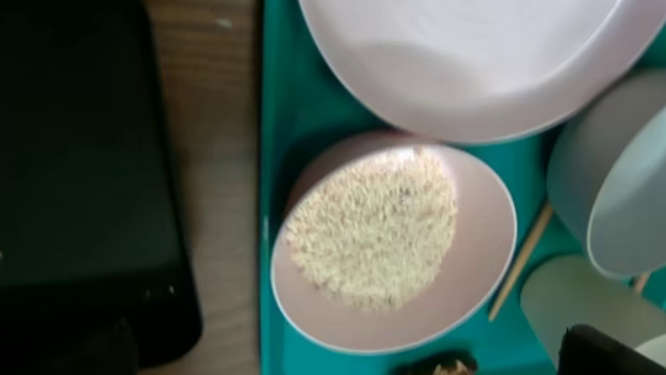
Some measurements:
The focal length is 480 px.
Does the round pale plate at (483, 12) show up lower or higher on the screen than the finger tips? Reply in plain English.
The round pale plate at (483, 12) is higher in the picture.
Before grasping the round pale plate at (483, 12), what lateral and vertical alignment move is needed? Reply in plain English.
The end effector points straight at the round pale plate at (483, 12) after shifting 63 mm right and 43 mm up.
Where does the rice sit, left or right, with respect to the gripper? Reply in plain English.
The rice lies to the gripper's right.
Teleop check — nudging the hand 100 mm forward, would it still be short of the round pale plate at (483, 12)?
Yep
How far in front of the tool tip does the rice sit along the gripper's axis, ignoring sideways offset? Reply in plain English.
Ignoring sideways offset, the rice is ahead of the fingertips along the gripper's axis by 141 mm.
